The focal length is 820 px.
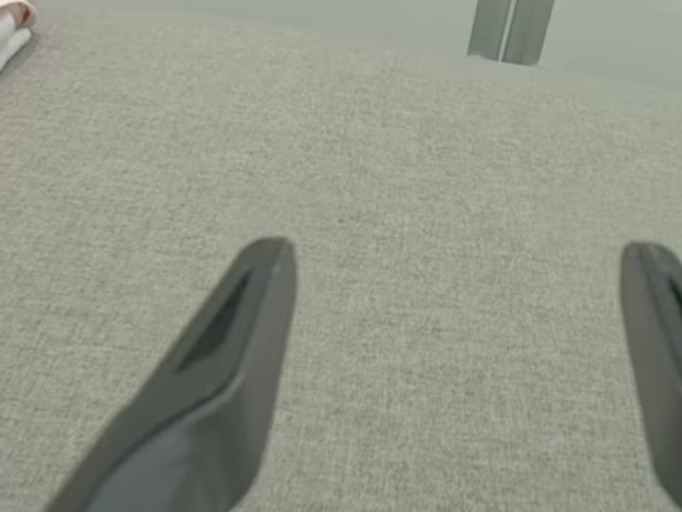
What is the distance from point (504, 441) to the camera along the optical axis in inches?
9.18

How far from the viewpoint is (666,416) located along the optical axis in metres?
0.083

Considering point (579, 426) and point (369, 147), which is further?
point (369, 147)

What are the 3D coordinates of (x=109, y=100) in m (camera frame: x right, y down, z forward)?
(-0.101, -0.069, 0.367)

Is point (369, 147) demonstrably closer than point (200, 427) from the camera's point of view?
No

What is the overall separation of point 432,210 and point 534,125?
107 mm

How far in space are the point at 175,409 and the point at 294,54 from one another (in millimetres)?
379

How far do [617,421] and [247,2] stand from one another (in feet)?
2.141

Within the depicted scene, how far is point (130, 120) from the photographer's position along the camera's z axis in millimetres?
354

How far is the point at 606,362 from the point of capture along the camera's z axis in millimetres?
259

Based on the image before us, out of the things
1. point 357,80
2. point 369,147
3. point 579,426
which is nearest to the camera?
point 579,426

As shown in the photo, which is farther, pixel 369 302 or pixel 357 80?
pixel 357 80

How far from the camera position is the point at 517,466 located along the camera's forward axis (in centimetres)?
22.7

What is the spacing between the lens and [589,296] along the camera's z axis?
0.932 feet

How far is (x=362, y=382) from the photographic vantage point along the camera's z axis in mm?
246

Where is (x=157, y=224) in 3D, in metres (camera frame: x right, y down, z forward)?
(-0.064, -0.012, 0.297)

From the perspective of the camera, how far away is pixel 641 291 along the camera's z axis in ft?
0.316

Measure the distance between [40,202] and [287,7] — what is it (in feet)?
1.788

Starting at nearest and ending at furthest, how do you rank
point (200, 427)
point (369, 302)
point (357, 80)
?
point (200, 427) < point (369, 302) < point (357, 80)

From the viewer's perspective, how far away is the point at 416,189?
329mm

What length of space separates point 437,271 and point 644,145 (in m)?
0.164

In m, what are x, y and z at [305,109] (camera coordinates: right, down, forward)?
(-0.015, -0.069, 0.377)

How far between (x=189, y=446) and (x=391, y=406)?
16.7cm
